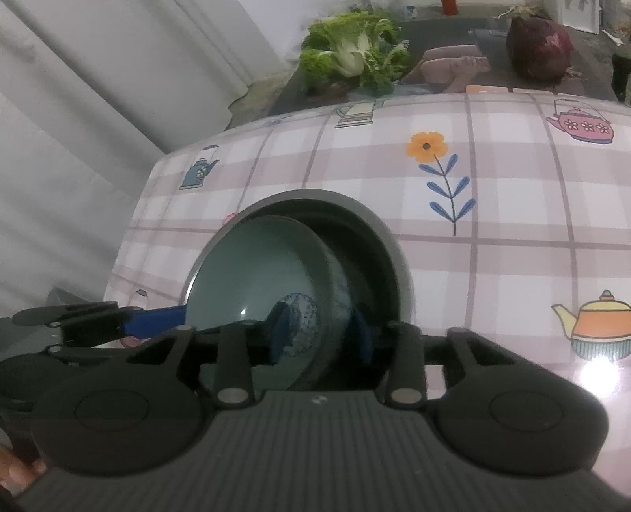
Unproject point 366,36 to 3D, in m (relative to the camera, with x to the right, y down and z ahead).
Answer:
(0.065, -0.284, 0.336)

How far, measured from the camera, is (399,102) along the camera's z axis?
0.893 ft

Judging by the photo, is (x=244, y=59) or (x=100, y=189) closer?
(x=100, y=189)

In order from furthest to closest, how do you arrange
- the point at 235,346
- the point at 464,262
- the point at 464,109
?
the point at 464,109 > the point at 464,262 > the point at 235,346

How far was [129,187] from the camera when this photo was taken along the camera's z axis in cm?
106.9

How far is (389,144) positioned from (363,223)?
11.8 cm

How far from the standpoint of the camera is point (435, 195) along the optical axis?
20.4 centimetres

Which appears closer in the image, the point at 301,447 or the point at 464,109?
the point at 301,447

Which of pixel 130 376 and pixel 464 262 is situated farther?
pixel 464 262

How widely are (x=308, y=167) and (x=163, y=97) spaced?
120.5 cm

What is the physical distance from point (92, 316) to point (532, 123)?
365mm

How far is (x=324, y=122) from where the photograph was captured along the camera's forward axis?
11.67 inches

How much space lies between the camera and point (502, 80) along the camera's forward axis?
0.285 metres

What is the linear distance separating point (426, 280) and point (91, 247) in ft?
4.142

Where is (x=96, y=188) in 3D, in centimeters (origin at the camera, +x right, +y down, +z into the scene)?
(-87.6, -20.4, 90.3)

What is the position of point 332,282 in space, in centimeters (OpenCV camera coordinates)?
(0.6, 2.0, 13.4)

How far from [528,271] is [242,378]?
0.175 meters

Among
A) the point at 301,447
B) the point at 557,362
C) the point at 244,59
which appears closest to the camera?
the point at 301,447

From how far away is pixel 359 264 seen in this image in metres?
0.158

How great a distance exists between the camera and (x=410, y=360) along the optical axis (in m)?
0.072

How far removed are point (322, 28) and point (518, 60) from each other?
11.00 inches

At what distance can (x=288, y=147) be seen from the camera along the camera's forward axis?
300mm

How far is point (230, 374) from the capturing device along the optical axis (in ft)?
0.210
